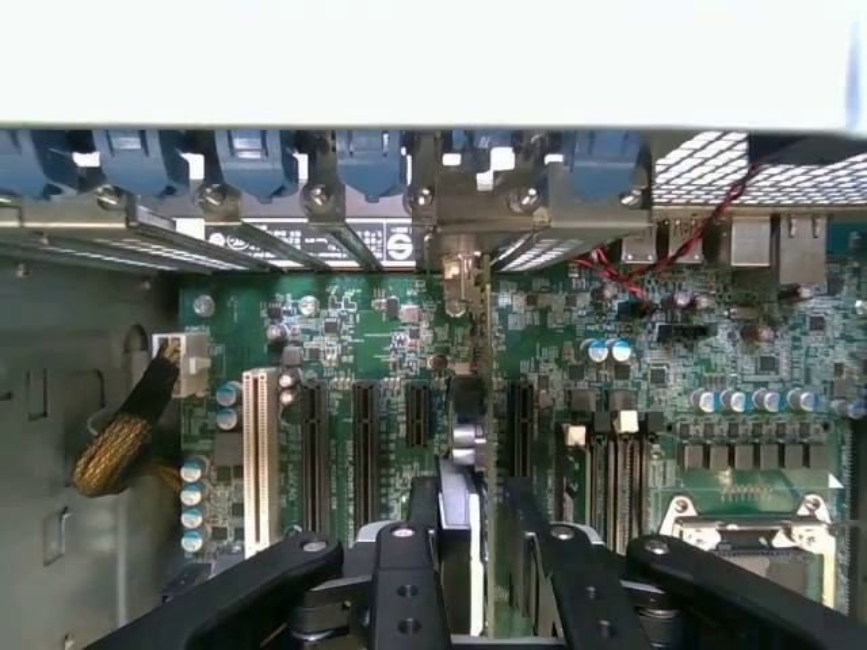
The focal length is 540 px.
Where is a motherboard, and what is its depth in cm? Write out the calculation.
Location: (691, 416)
Edges: (183, 433), (851, 433)
Span in the image = 851 - 183 = 668 px
Real span ~ 27.3 cm
Distance from the camera = focal length * real span / span in the image = 540 * 27.3 / 668 = 22.1 cm
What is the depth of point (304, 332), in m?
0.213
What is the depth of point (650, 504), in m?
0.217
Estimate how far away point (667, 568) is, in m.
0.093
